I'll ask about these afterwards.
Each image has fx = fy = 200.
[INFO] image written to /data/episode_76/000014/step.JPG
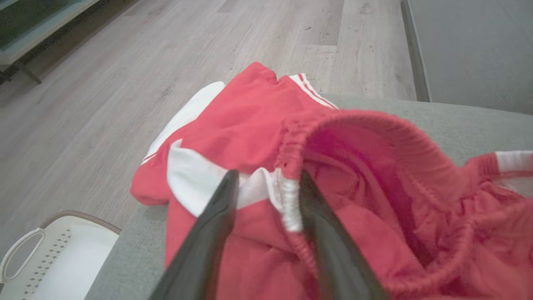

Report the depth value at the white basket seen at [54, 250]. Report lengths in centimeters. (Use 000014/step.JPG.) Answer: 44.3 centimetres.
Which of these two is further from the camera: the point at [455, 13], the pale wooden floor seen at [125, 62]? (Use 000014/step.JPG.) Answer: The pale wooden floor seen at [125, 62].
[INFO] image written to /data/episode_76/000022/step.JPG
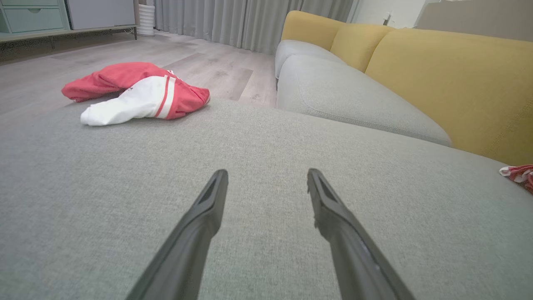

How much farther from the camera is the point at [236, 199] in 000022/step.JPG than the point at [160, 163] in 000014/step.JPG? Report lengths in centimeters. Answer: 3.0 centimetres.
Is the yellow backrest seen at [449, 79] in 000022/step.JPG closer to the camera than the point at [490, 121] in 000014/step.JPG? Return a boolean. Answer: False
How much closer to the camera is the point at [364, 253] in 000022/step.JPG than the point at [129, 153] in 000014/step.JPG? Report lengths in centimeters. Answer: 65.5 centimetres.
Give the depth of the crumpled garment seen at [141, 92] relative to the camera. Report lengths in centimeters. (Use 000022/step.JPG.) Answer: 29.7 centimetres.
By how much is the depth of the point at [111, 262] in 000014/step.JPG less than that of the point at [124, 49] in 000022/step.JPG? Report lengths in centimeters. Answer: 179.8 centimetres.
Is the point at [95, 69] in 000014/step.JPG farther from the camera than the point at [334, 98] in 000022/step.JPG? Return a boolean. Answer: True
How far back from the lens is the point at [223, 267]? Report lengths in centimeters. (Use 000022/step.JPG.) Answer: 15.4 centimetres.
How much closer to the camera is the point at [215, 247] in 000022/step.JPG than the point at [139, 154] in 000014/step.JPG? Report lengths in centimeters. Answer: 54.0 centimetres.
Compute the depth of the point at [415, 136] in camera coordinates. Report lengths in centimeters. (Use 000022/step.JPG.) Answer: 63.6 centimetres.
